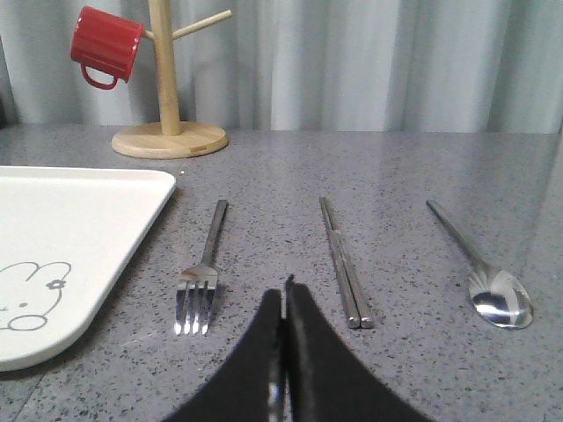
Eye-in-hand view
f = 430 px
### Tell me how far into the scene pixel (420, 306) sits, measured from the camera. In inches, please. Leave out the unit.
10.7

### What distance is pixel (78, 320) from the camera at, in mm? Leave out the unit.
230

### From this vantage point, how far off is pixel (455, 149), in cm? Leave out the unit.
58.7

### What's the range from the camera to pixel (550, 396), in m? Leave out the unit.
0.208

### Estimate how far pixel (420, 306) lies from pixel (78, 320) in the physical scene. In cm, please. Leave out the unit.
19.8

